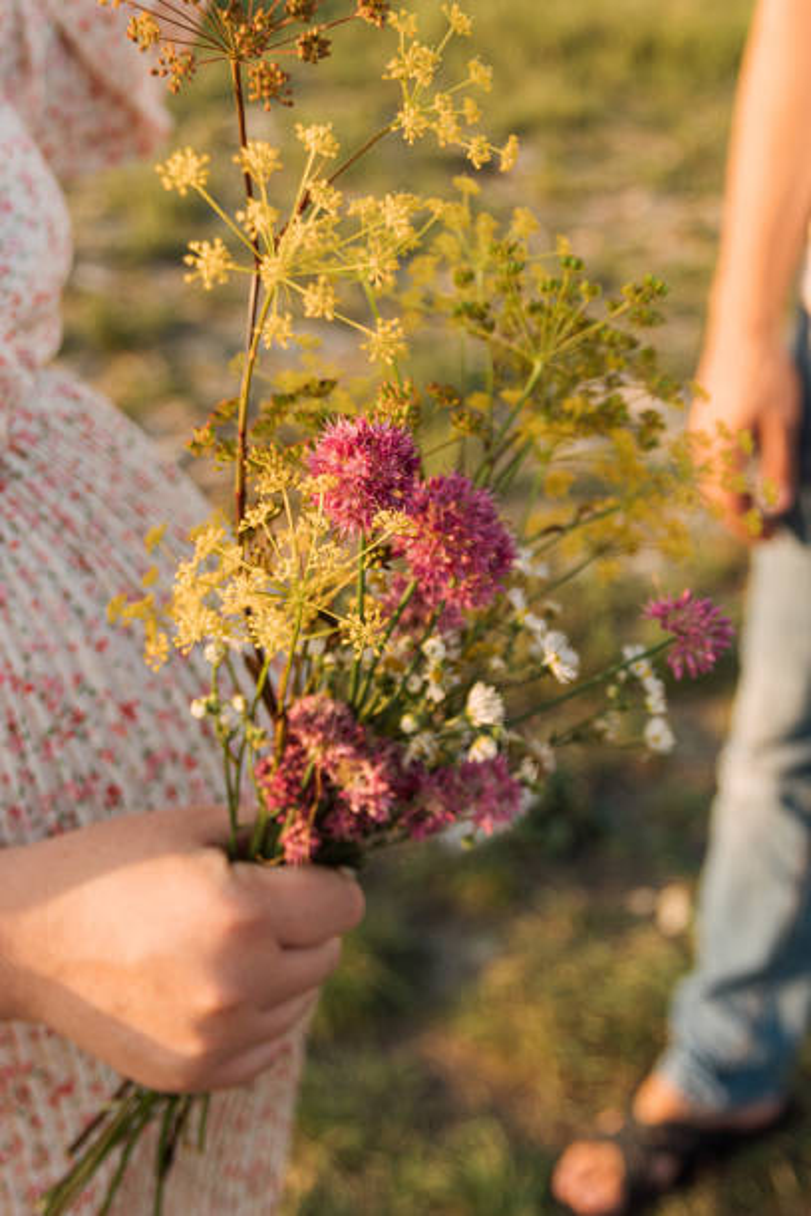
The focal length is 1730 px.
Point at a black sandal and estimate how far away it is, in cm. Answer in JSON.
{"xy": [674, 1151], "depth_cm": 142.9}
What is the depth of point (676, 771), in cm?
185.1
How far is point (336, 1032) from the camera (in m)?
1.560
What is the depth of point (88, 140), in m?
1.058
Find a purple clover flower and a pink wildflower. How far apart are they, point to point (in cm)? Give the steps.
Purple clover flower: at (456, 543), depth ≈ 66.7 cm
Pink wildflower: at (334, 769), depth ≈ 73.7 cm
Gap in the image plane ≈ 10.6 cm
Depth gap = 73.7 − 66.7 = 7.0 cm
Distance = √(gap in the image plane² + depth gap²) = √(10.6² + 7.0²) = 12.7 cm
